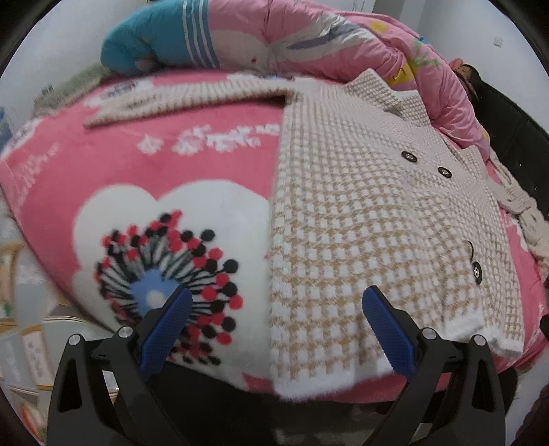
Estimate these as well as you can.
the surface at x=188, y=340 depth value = 129mm
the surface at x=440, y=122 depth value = 503mm
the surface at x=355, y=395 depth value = 143mm
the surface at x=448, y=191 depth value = 211mm
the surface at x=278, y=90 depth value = 292mm
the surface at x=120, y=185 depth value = 165mm
